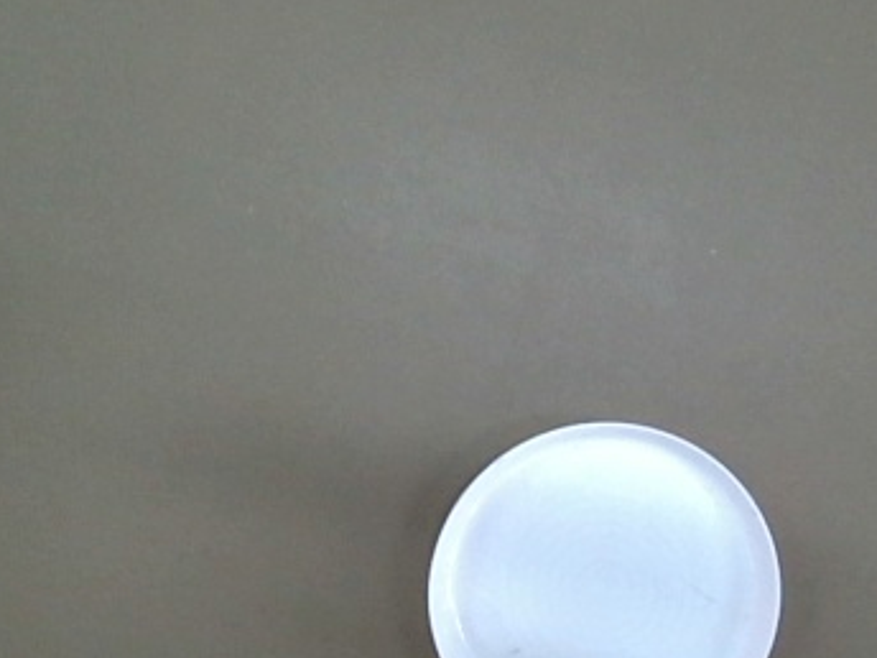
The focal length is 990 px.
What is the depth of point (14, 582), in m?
0.534
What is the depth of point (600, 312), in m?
0.519
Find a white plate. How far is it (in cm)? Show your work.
Position in the image: (605, 564)
Endpoints: (429, 594), (778, 594)
Size in the image = 778 − 429 = 349 px
Physical size ≈ 18.6 cm
Distance from the camera = focal length × physical size ÷ size in the image = 990 × 18.6 ÷ 349 = 52.8 cm
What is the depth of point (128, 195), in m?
0.509
